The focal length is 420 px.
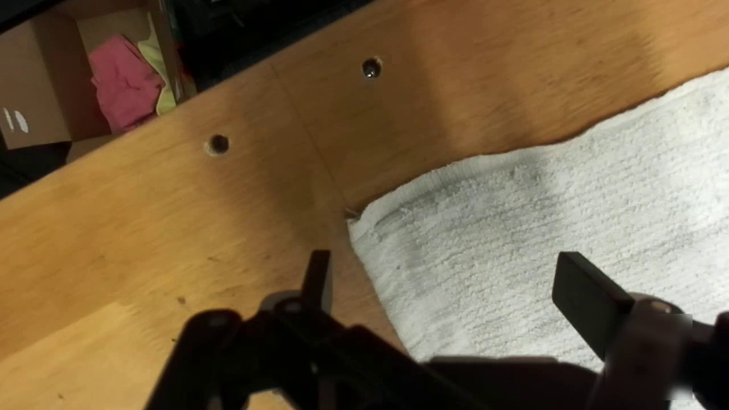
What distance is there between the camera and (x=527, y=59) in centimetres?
20.0

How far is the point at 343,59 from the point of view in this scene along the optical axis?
0.633ft

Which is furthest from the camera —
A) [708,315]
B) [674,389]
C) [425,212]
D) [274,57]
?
[708,315]

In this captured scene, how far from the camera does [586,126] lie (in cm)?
21.0

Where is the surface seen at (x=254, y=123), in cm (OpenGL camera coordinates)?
(-5.2, 3.9, -19.7)

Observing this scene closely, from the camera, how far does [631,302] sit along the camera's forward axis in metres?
0.12

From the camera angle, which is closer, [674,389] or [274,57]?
[674,389]

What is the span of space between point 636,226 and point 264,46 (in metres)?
0.98

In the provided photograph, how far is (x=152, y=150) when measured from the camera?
19.6cm

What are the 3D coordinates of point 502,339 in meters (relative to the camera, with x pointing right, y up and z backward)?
(0.076, -0.073, -0.231)

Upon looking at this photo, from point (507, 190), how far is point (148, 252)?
182 millimetres

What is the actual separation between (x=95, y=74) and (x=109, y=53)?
0.189 feet

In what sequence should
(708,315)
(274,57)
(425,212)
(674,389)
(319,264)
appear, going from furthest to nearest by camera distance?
(708,315), (425,212), (274,57), (319,264), (674,389)

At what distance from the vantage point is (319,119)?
0.651 ft

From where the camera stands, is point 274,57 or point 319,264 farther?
point 274,57

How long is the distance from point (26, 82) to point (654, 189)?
997 mm

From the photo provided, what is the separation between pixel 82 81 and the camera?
0.92 m

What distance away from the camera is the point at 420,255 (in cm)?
21.7

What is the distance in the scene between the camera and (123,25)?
948mm

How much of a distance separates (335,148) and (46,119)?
2.879ft

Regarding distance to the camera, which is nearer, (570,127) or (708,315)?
(570,127)

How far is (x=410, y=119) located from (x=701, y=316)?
202 mm

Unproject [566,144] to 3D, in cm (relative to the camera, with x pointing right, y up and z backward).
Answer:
(10.0, 3.1, -20.9)
